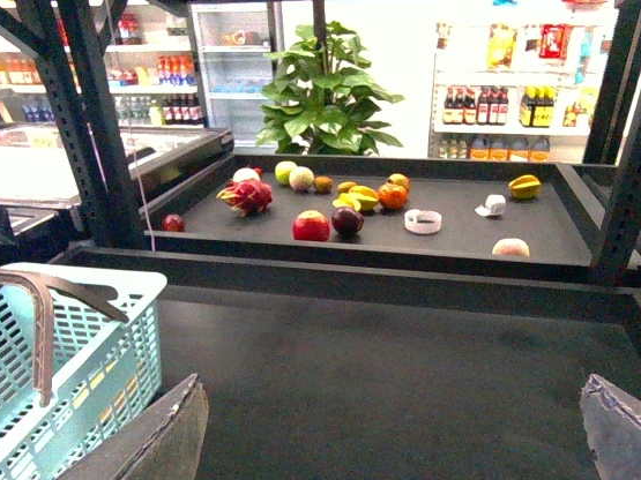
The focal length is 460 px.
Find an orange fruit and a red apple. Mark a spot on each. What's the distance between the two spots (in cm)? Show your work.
Orange fruit: at (393, 195), depth ≈ 130.9 cm
Red apple: at (311, 225), depth ≈ 111.2 cm
Offset across the image ≈ 24.4 cm
Depth offset = 130.9 - 111.2 = 19.7 cm
Distance = sqrt(offset across the image^2 + depth offset^2) = sqrt(24.4^2 + 19.7^2) = 31.4 cm
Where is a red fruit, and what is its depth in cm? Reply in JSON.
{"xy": [174, 224], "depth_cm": 113.1}
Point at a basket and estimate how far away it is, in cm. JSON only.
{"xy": [105, 358], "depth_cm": 53.1}
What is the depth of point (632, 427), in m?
0.082
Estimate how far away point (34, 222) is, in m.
0.934
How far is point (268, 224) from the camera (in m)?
1.245
